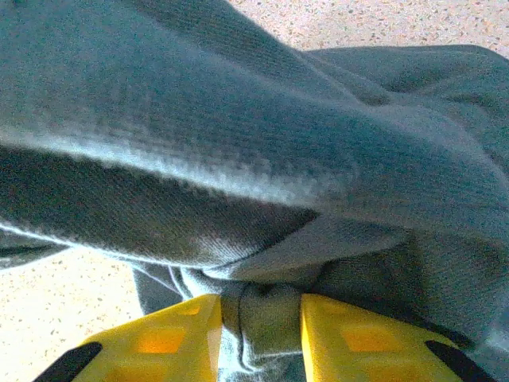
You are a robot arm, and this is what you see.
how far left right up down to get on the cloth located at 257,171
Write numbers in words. Zero centimetres to the left and five centimetres up.
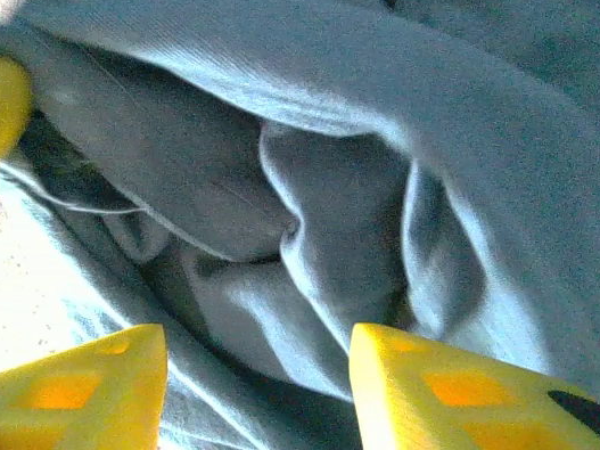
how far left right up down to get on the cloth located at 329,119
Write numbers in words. Two centimetres to the right and four centimetres up.
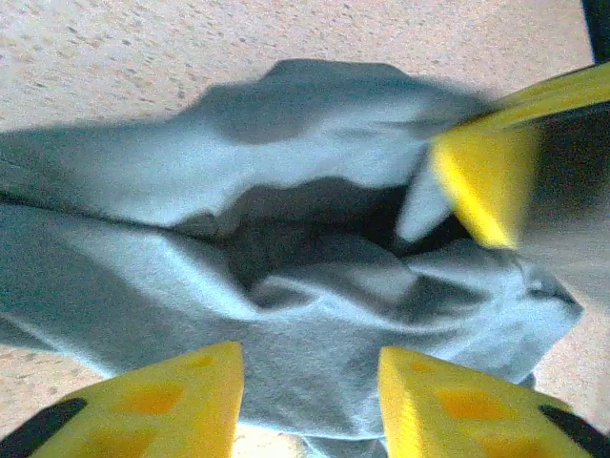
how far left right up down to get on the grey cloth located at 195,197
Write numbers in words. Five centimetres to the left and one centimetre up.
